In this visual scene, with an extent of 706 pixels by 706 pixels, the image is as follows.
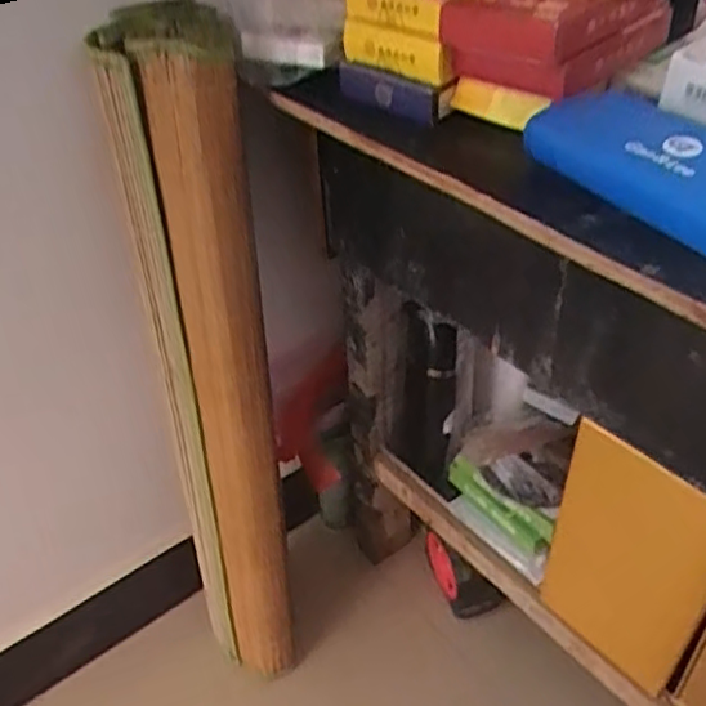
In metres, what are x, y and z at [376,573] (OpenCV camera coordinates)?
(0.034, 0.318, 1.132)

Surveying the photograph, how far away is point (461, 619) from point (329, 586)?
0.193 m

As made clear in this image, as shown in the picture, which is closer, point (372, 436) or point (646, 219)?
point (646, 219)

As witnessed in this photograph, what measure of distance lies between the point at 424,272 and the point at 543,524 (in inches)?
11.47

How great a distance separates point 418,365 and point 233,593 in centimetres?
37.0

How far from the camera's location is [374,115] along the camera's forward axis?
2.005 feet

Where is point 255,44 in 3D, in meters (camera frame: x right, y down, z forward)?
(-0.078, -0.246, 0.634)

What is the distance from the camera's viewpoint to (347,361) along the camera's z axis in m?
0.905

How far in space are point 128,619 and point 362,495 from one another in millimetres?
357

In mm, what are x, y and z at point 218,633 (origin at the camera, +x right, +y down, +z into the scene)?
(-173, 360, 1007)

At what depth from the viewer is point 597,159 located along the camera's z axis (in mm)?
469

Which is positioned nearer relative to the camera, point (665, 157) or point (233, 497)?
point (665, 157)

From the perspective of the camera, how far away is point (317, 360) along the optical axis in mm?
934

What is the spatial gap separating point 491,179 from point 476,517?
434 millimetres

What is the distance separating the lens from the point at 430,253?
667 millimetres

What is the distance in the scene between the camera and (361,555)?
1154 mm

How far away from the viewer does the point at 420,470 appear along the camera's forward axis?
939 mm

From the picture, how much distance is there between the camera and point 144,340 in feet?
2.855

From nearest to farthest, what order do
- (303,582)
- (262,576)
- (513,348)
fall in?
(513,348) < (262,576) < (303,582)

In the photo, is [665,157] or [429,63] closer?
[665,157]

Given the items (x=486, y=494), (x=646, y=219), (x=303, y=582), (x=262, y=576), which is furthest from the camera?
(x=303, y=582)

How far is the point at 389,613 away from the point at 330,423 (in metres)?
0.306

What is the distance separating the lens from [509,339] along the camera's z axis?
647 mm
